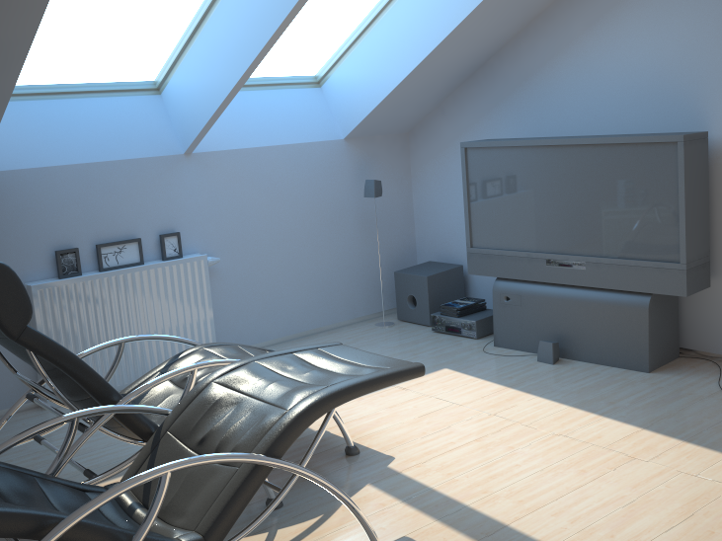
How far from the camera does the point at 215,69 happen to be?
5.61m

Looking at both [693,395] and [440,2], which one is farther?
[440,2]

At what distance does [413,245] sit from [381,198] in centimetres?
54

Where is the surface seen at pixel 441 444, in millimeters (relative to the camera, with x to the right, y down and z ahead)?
(410, 889, 4476)

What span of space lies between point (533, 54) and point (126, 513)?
14.2 ft

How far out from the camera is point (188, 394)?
3580 millimetres

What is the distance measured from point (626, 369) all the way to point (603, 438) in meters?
1.16

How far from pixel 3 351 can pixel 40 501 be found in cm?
283

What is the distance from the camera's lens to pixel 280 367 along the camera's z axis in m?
3.62

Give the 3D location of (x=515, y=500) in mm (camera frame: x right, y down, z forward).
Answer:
(667, 993, 3780)

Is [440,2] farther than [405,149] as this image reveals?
No

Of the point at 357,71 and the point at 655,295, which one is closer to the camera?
the point at 655,295

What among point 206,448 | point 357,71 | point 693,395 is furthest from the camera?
point 357,71

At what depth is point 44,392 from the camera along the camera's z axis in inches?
149

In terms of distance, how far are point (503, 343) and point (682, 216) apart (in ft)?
5.39

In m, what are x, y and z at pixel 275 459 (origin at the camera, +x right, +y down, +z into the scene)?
(-0.29, 0.64, 2.99)

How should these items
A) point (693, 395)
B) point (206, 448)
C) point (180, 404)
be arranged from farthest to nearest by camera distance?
point (693, 395)
point (180, 404)
point (206, 448)

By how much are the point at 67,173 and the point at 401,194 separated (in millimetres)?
2801

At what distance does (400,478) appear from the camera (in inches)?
162

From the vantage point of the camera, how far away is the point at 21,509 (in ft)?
8.40

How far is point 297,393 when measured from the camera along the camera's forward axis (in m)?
3.24

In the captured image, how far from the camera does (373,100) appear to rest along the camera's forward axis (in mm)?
6598

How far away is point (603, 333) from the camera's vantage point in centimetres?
549
